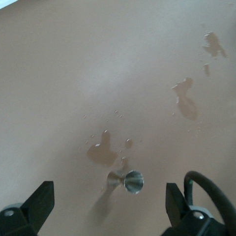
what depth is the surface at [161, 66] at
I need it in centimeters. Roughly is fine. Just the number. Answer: 67
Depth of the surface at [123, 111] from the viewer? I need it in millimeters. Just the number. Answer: 571
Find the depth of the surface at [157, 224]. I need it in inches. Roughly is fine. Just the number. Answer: 21
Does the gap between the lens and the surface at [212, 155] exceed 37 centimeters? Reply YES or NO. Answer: YES.
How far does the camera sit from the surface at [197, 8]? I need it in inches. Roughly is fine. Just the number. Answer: 32
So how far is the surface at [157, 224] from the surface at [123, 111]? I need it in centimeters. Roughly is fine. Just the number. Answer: 34
